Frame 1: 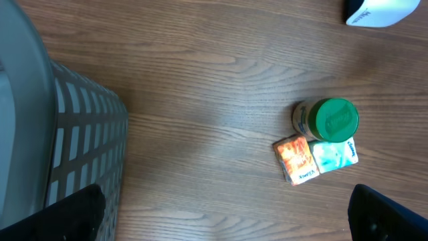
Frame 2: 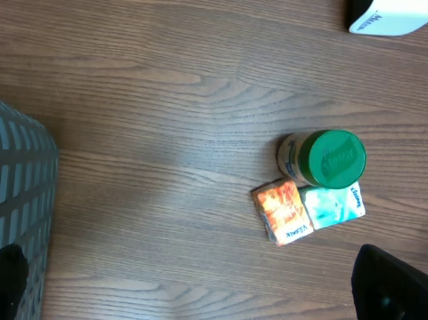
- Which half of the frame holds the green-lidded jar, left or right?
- right
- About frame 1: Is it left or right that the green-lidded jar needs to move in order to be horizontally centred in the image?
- left
